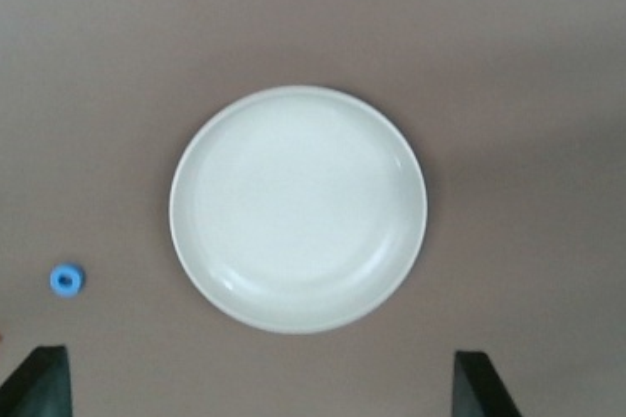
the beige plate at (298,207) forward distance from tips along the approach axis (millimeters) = 355
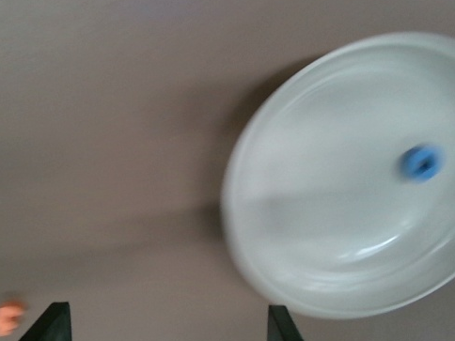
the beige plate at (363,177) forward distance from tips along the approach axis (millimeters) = 100
